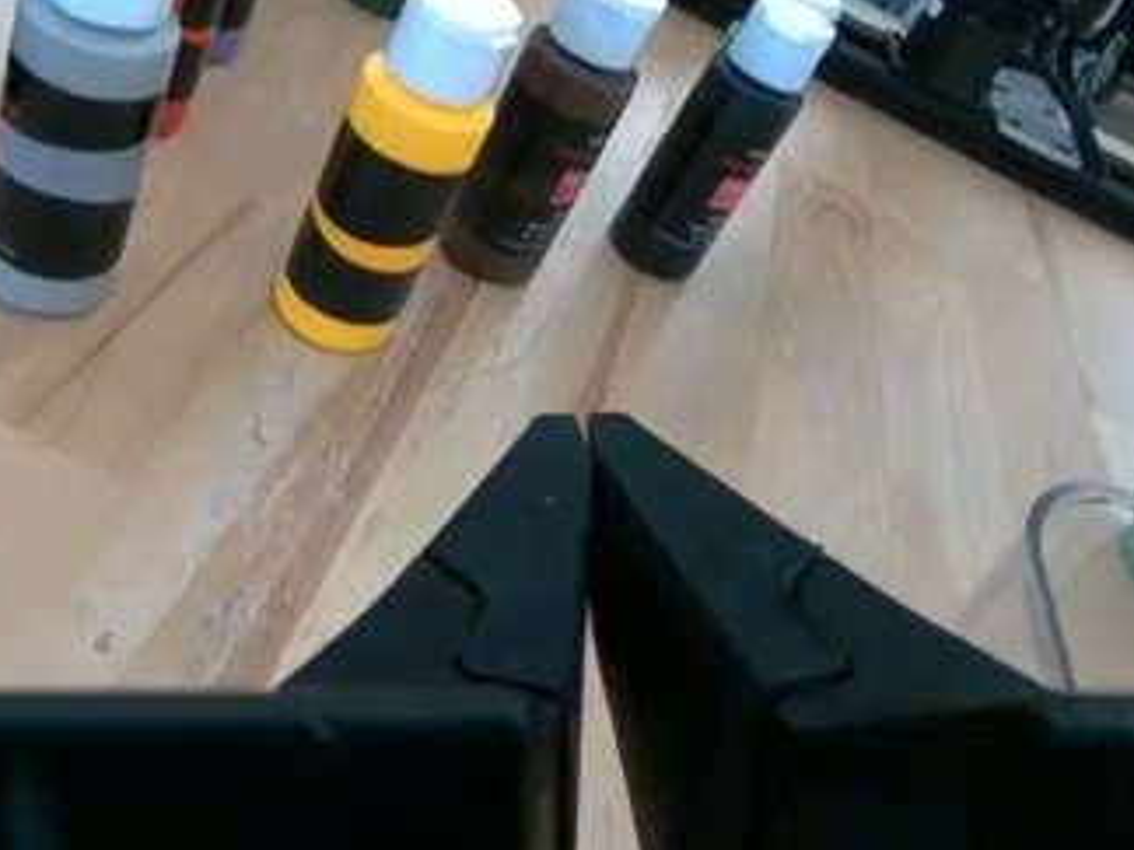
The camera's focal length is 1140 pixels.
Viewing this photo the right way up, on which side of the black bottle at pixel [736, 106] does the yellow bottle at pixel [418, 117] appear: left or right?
left
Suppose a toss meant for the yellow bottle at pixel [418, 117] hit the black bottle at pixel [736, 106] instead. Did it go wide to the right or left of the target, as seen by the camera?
right
